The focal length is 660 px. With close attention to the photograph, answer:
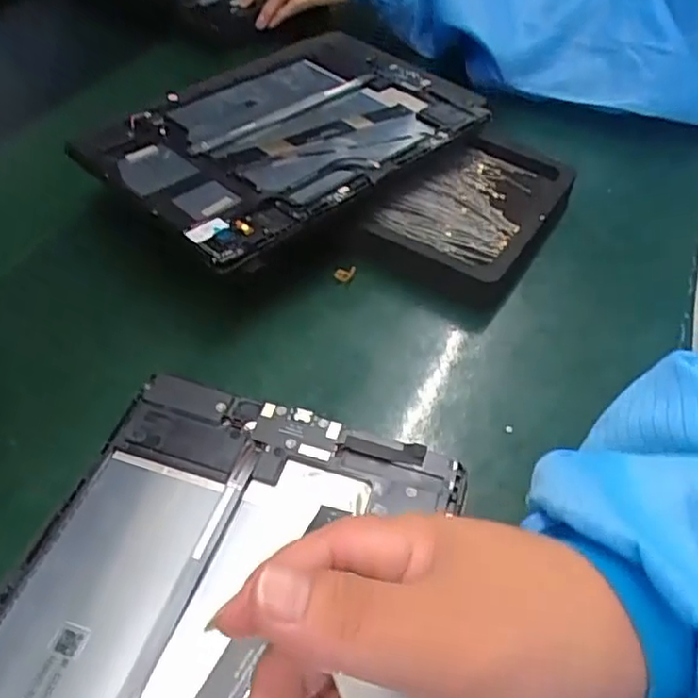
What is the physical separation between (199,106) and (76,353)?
0.632 ft

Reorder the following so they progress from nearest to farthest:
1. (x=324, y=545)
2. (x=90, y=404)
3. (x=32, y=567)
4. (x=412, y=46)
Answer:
(x=324, y=545) < (x=32, y=567) < (x=90, y=404) < (x=412, y=46)

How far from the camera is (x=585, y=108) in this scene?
1.764ft

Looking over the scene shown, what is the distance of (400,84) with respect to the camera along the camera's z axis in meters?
0.47

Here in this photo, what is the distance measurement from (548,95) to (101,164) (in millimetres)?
359

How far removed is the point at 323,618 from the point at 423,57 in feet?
1.84

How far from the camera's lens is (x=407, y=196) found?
42.7 centimetres

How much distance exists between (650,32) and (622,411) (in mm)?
402

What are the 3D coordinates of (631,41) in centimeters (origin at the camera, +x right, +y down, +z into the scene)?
(22.2, -24.2, 51.7)

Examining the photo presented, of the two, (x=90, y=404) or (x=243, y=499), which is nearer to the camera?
(x=243, y=499)

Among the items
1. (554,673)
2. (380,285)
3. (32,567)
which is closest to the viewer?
(554,673)

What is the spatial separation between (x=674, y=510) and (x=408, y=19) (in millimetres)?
527

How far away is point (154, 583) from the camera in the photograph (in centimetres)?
24.1

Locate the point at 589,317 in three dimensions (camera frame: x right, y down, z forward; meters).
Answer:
(0.146, -0.019, 0.401)

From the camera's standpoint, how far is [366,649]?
0.515 feet

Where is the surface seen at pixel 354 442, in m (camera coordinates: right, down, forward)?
(0.002, 0.041, 0.289)

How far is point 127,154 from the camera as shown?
0.39m

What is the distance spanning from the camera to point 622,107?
21.06 inches

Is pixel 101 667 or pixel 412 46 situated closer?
pixel 101 667

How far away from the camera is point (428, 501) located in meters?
0.27

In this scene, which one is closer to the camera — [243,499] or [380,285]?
[243,499]

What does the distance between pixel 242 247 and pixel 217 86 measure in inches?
6.83

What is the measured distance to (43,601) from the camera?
0.24 m
